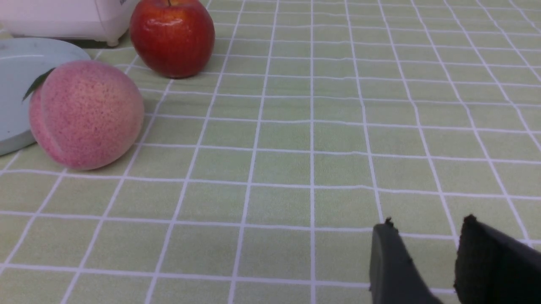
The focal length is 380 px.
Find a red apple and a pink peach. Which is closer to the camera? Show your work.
Red apple: pixel (171, 23), depth ≈ 34.7 cm
Pink peach: pixel (87, 109), depth ≈ 25.9 cm
Depths: 25.9 < 34.7
Closer to the camera: pink peach
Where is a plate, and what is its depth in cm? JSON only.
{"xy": [31, 55], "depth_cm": 41.3}
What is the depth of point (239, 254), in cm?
24.6
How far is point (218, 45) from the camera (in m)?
0.45
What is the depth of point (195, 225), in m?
0.26
